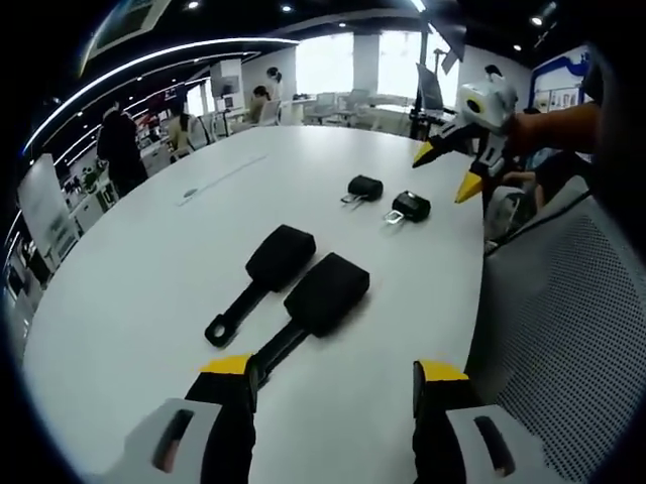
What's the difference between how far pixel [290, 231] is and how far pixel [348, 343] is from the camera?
2.2 in
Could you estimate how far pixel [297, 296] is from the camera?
7.2 in
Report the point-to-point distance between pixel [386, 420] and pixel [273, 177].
16.9 in
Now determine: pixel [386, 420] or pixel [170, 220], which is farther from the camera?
pixel [170, 220]
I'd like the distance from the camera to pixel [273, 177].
15.8 in
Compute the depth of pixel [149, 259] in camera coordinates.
9.9 in
